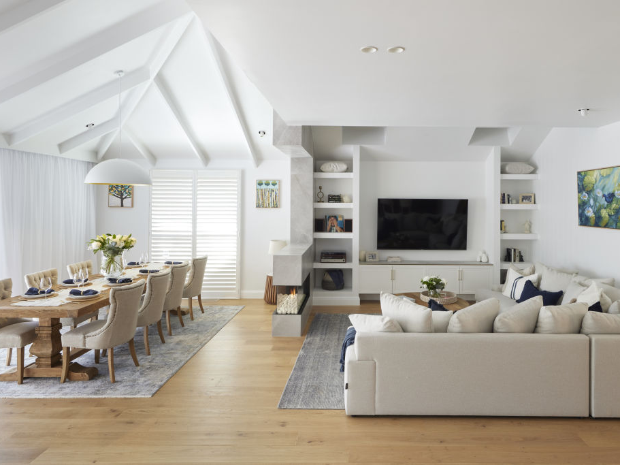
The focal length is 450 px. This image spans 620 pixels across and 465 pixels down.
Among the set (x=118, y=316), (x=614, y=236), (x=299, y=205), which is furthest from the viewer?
(x=299, y=205)

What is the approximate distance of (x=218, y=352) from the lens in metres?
4.90

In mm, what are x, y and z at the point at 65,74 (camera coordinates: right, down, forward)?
(-2608, -1685, 4745)

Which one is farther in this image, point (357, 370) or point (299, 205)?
point (299, 205)

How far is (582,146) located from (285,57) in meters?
4.64

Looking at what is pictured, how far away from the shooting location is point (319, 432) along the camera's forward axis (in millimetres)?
3125

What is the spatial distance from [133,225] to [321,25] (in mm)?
6330

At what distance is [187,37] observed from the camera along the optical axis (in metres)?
4.93

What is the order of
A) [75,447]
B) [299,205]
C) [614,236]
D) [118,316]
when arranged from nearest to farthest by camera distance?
[75,447] → [118,316] → [614,236] → [299,205]

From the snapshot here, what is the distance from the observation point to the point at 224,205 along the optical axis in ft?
25.8

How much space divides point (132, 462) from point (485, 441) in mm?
2271

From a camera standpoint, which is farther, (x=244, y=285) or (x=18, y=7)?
(x=244, y=285)

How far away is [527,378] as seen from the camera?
11.1 ft

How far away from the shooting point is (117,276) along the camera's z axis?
17.2ft

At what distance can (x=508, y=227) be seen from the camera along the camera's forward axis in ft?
25.5

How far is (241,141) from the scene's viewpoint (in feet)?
24.0

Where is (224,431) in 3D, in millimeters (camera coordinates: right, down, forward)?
(-597, 1380, 3121)

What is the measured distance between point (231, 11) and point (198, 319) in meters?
4.77

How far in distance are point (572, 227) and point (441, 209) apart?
1976mm

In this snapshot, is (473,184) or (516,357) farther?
(473,184)

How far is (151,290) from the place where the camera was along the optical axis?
469cm

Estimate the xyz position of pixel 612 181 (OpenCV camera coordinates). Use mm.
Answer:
(3434, -581, 5255)

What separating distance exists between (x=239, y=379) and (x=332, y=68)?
9.13 ft
